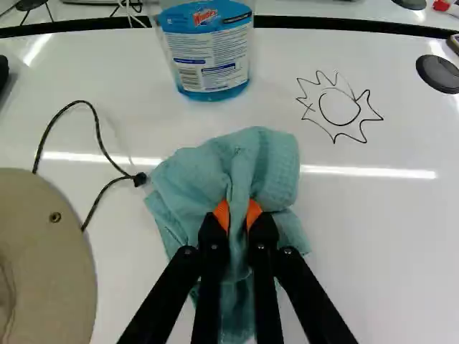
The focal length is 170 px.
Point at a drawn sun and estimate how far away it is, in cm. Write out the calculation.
Location: (340, 112)
Endpoints: (299, 78), (362, 124)
Size in the image = sqrt((362 - 299)^2 + (124 - 78)^2) = 78 px
True size ≈ 12.1 cm
Distance from the camera = focal length * true size / size in the image = 170 * 12.1 / 78 = 26.4 cm
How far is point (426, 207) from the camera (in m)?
0.211
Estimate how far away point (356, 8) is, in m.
0.328
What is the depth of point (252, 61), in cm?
28.9
